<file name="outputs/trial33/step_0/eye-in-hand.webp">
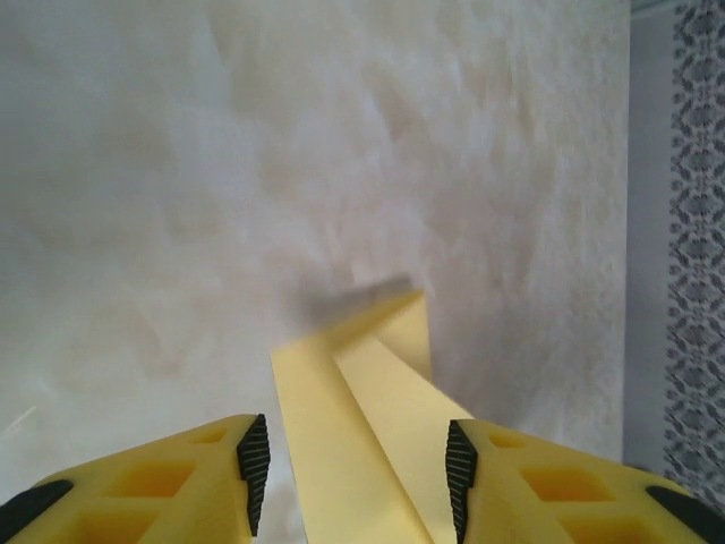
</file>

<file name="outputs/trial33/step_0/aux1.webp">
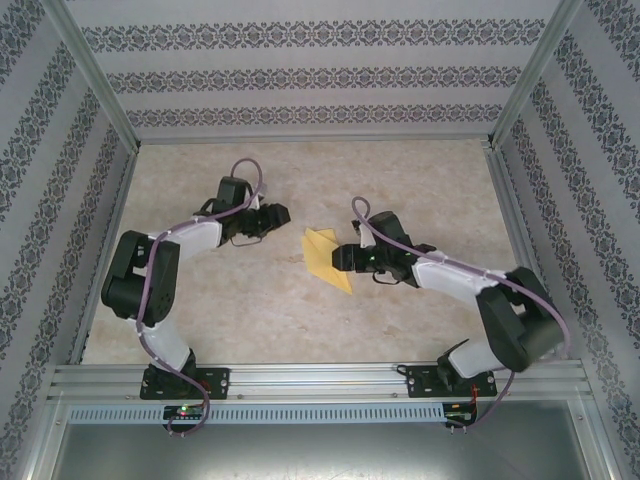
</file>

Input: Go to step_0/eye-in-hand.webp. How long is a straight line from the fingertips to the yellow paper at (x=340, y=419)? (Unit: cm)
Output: ~11cm.
